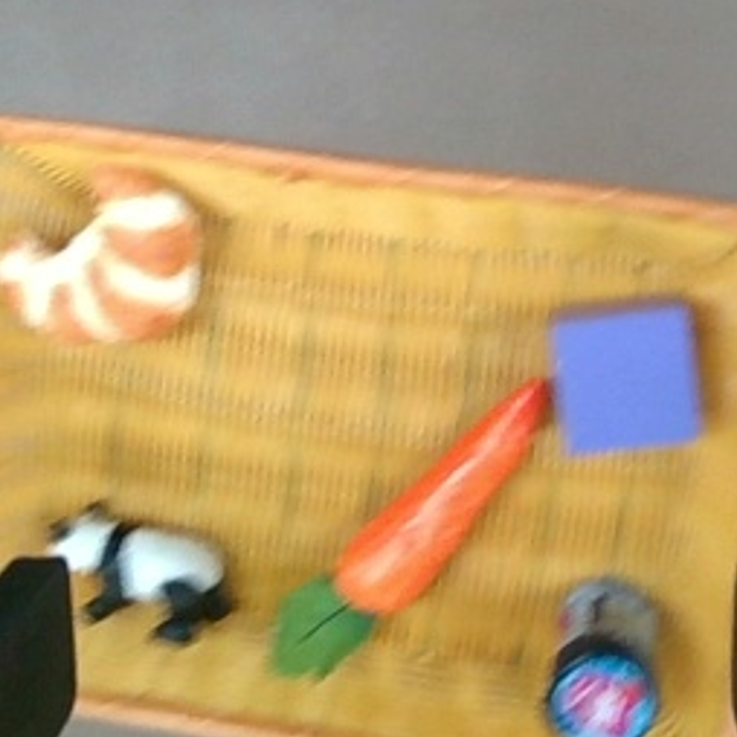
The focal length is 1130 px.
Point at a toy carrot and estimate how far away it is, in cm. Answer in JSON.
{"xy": [410, 541], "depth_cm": 54.2}
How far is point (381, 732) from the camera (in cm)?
53.7
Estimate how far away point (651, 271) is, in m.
0.55
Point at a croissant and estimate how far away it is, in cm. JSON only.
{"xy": [120, 280], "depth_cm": 54.4}
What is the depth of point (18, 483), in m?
0.58
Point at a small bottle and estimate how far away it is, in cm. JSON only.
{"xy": [602, 692], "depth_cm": 48.6}
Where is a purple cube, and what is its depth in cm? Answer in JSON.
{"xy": [628, 393], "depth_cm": 50.2}
